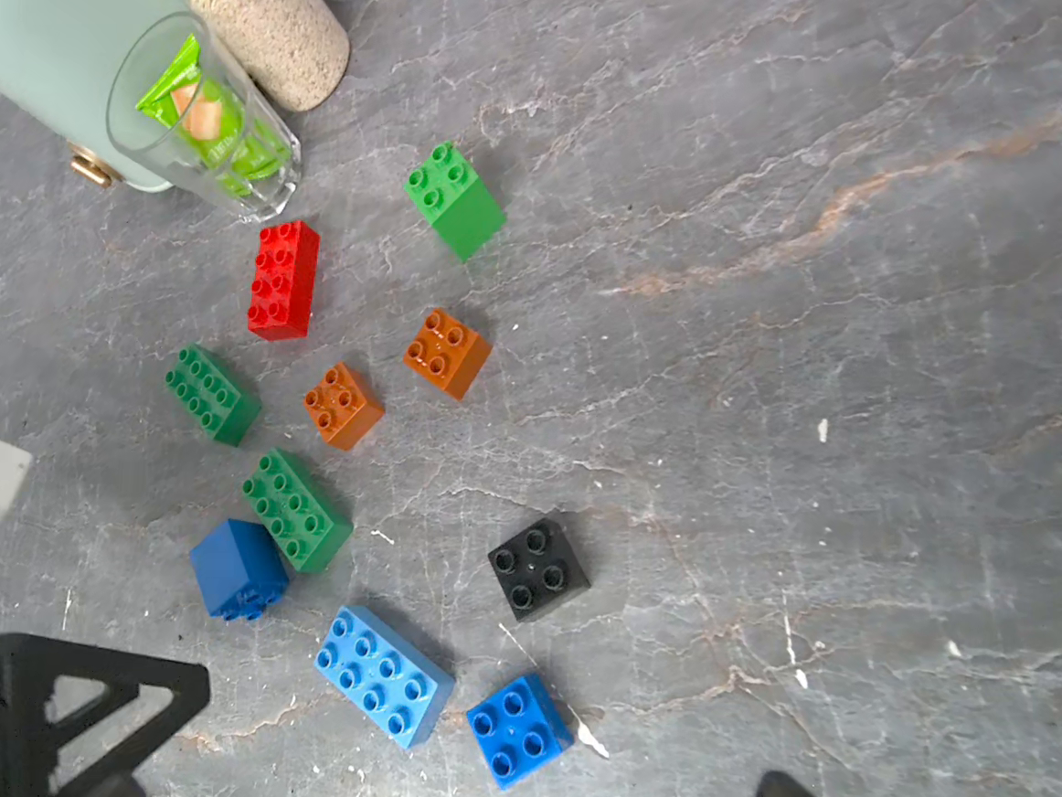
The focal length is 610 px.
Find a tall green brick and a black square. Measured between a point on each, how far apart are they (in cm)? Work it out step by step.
Tall green brick: pixel (215, 399), depth: about 37.0 cm
Black square: pixel (537, 571), depth: about 26.4 cm
Offset in the image plane: about 19.5 cm
Depth offset = 37.0 - 26.4 = 10.6 cm
Straight-line distance = sqrt(offset in the image plane^2 + depth offset^2) = sqrt(19.5^2 + 10.6^2) = 22.2 cm
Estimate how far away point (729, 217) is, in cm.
27.7
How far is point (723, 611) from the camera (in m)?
0.247
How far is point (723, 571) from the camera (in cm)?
25.0
